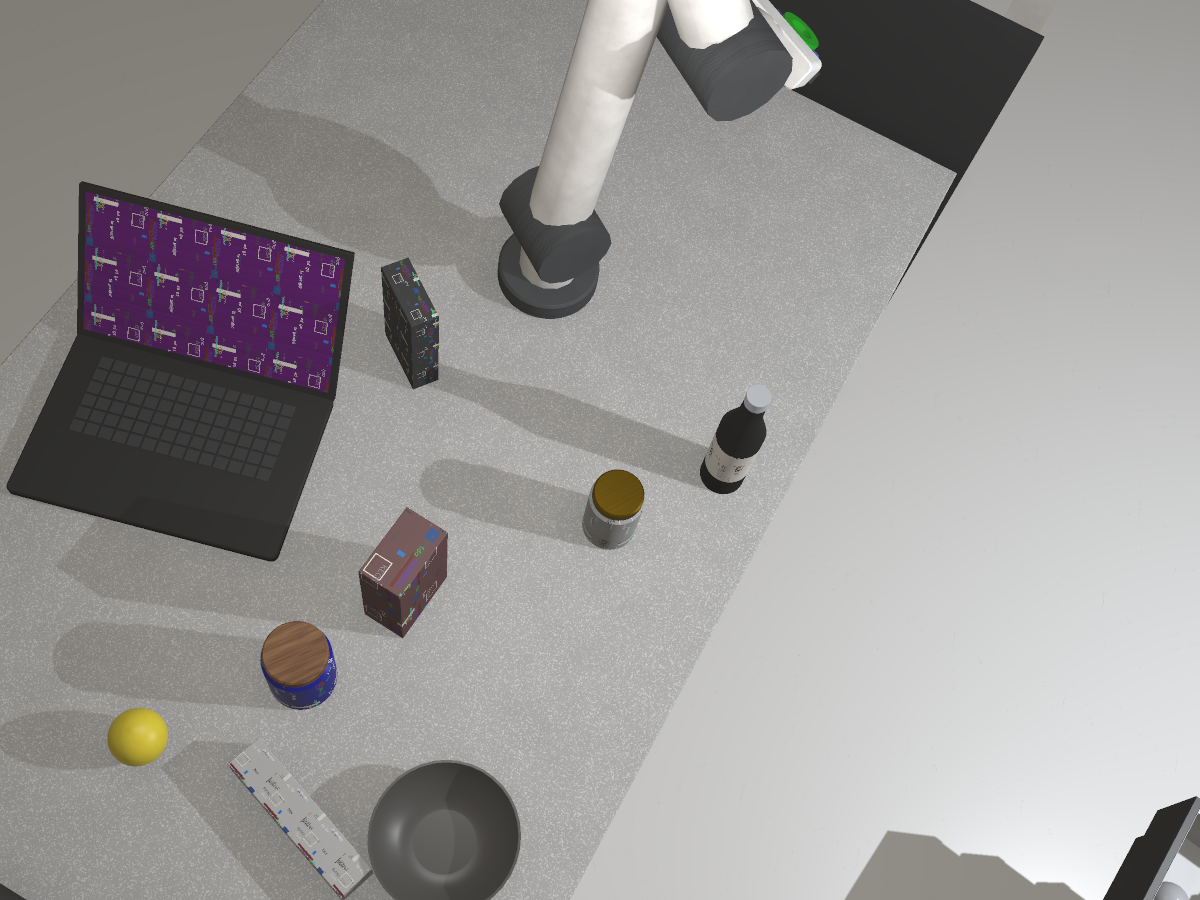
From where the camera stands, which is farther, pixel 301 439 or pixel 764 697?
pixel 764 697

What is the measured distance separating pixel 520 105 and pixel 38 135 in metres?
1.281

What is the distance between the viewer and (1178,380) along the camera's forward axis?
2841mm

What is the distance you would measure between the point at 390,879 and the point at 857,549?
52.25 inches

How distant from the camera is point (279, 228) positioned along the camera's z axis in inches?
74.87

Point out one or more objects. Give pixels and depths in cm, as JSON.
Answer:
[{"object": "bottle", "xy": [736, 443], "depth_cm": 167.4}, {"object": "bowl", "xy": [444, 834], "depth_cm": 157.9}]

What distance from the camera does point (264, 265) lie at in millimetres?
1697

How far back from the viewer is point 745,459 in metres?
1.706

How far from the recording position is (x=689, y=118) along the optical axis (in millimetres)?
2063

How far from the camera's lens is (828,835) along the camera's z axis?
2.363m

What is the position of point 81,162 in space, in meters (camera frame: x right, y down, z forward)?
(-1.060, -0.588, 2.766)

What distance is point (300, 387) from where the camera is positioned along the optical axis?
1783 mm

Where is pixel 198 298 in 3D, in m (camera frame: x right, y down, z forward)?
(-0.515, -0.194, 1.734)

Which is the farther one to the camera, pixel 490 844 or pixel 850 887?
pixel 850 887

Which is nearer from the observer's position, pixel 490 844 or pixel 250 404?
pixel 490 844

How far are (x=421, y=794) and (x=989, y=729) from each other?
1.286 metres

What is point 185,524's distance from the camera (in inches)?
66.66

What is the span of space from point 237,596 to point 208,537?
0.084 m
